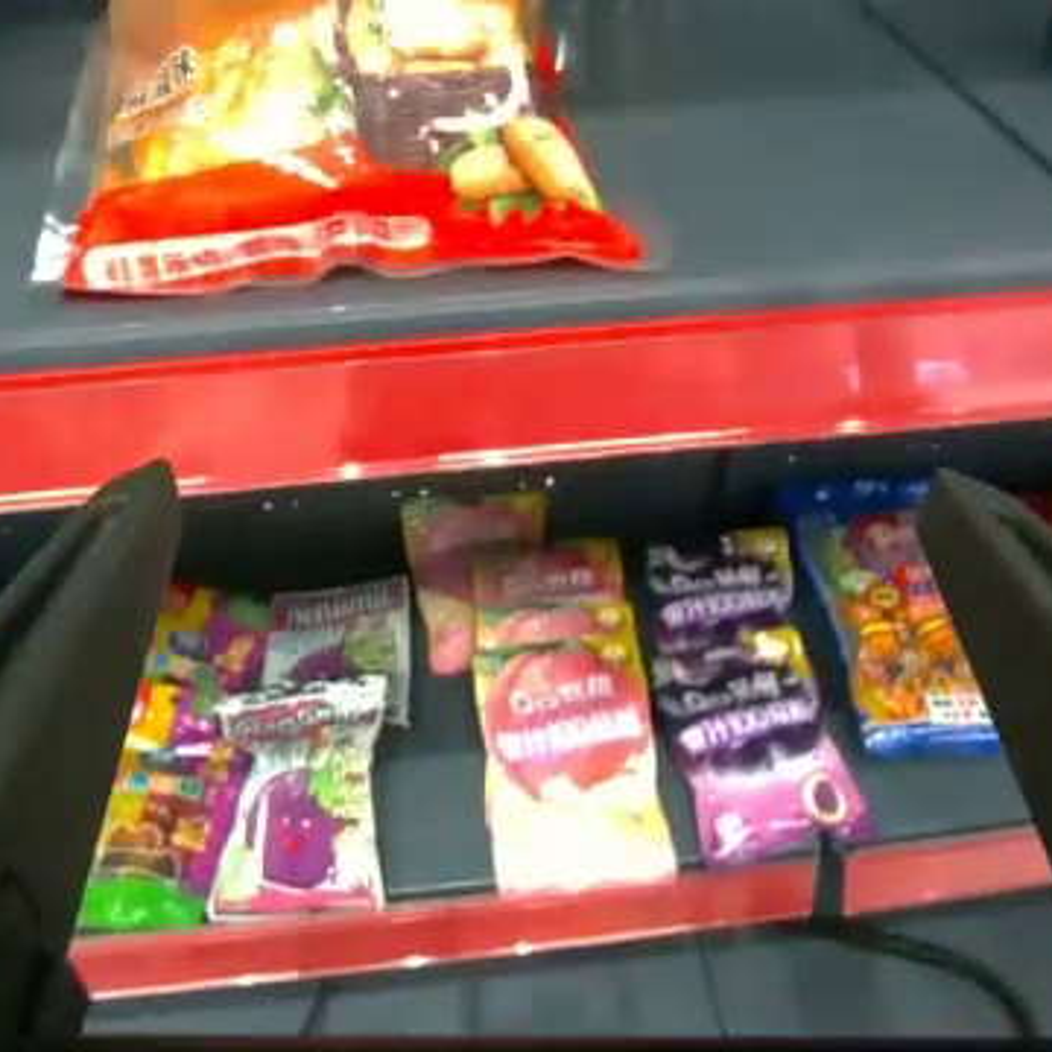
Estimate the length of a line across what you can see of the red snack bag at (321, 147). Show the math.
Actual span ≈ 14.8 cm
Edge pixels: (100, 147), (577, 147)
Span in the image = 577 - 100 = 477 px
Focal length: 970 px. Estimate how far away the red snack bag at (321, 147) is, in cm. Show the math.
Distance = focal length * actual span / span in the image = 970 * 14.8 / 477 = 30.1 cm
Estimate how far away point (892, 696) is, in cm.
63.8
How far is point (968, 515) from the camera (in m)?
0.115
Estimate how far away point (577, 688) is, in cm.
64.0
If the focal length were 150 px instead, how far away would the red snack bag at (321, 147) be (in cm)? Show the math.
Distance = focal length * actual span / span in the image = 150 * 14.8 / 477 = 4.7 cm
